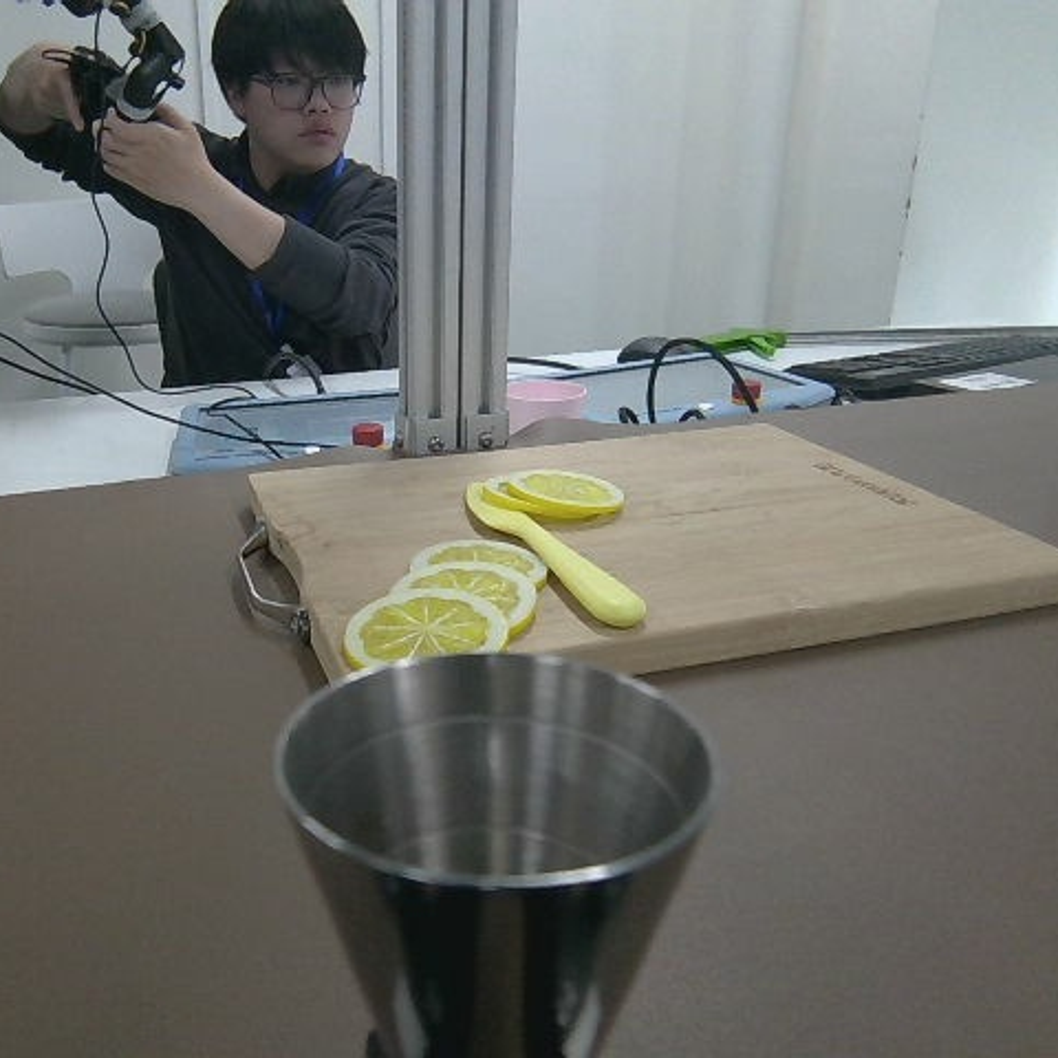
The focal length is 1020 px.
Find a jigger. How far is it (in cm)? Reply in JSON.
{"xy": [499, 810], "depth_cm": 13.1}
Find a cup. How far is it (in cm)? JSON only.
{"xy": [532, 397], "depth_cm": 91.1}
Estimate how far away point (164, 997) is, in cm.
24.5
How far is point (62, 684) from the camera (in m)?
0.39
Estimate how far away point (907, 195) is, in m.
2.19
